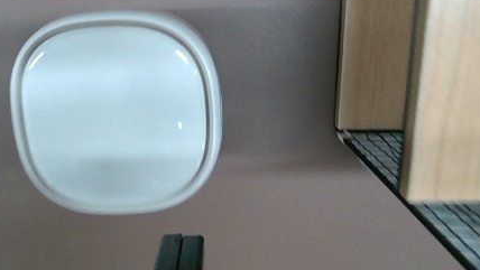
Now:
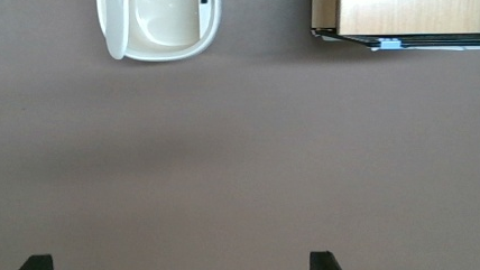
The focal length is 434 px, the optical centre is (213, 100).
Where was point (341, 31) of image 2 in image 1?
[410, 196]
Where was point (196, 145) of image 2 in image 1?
out of view
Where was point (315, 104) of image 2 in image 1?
[337, 223]
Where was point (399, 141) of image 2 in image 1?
[447, 269]
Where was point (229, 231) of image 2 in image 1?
out of view
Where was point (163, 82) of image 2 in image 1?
hidden
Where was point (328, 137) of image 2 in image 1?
[352, 264]
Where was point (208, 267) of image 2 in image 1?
out of view
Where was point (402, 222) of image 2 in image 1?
out of view
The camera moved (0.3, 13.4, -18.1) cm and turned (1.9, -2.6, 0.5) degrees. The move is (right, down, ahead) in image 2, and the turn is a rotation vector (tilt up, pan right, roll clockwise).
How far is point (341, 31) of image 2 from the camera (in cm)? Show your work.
In image 1: (410, 196)
Lens distortion: small
Without the rotation = (410, 196) rotated by (-1.9, 2.6, -0.5) degrees = (437, 212)
Shift in y = 212 - 31 = 181 px
Pixels from centre = 212 - 100 = 112 px
Depth = (focal length * move down - pixels from centre * move ahead) / shift = (434 * 13.4 - 112 * (-18.1)) / 181 = (5815.6 - (-2027.2)) / 181 = 7842.8 / 181 = 43.3 cm
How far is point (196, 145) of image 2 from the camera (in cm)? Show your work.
In image 1: out of view, so can't triangulate
Depth by eye ≈ 63.0 cm
